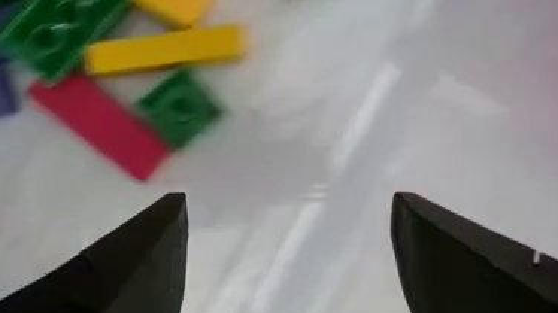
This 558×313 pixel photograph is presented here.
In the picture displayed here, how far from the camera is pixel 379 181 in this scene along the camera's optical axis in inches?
10.56

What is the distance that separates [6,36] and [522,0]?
0.862 ft

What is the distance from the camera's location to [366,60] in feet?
0.868

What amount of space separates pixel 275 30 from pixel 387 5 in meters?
0.062

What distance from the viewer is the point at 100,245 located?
0.077 m

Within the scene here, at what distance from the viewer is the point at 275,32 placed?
258 mm

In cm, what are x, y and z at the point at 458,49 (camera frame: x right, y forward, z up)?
(9.7, 27.0, 5.8)

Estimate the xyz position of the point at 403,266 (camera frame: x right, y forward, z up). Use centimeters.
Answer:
(2.5, 10.2, -2.2)

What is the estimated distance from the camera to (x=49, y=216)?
0.812 ft

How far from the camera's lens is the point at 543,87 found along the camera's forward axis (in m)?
0.277

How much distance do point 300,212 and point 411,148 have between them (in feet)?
0.226

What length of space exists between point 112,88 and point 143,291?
19.4 centimetres

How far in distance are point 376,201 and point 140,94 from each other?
13.8cm

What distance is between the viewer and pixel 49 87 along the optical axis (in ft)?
0.754

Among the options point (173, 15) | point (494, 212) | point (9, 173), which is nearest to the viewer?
point (173, 15)

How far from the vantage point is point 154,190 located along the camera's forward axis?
25.4 cm

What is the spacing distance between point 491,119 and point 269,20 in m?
0.132

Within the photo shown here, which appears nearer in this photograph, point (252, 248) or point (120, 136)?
point (120, 136)

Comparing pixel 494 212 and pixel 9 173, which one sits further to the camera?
pixel 494 212

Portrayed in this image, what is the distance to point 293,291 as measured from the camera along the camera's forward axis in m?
0.265

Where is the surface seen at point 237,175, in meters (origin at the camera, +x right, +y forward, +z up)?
(-0.022, 0.259, -0.010)

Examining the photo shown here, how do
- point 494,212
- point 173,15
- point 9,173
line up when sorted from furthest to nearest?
point 494,212 > point 9,173 > point 173,15

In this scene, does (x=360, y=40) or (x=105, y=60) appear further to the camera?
(x=360, y=40)
